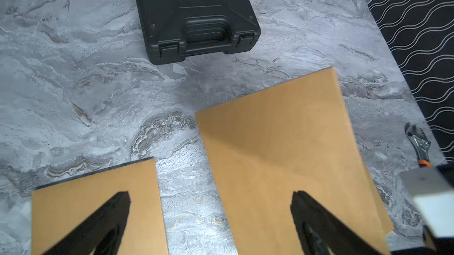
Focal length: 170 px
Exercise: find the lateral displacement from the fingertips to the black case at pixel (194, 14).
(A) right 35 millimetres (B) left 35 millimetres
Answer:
B
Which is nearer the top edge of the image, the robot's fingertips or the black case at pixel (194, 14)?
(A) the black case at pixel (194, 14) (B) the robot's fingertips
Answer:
A
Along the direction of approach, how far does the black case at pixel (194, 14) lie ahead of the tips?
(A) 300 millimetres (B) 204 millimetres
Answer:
A
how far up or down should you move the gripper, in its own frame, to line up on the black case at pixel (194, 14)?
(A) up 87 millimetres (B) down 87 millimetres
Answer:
A
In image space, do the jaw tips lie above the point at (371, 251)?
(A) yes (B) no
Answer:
A
